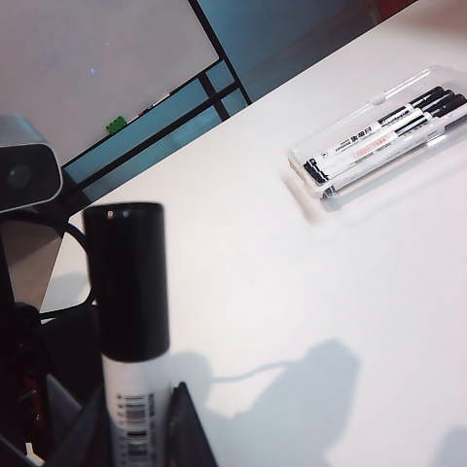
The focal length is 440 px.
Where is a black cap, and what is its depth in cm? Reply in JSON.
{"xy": [125, 231], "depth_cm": 8.0}
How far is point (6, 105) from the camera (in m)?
2.312
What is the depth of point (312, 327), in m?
0.313
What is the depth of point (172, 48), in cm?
225.8
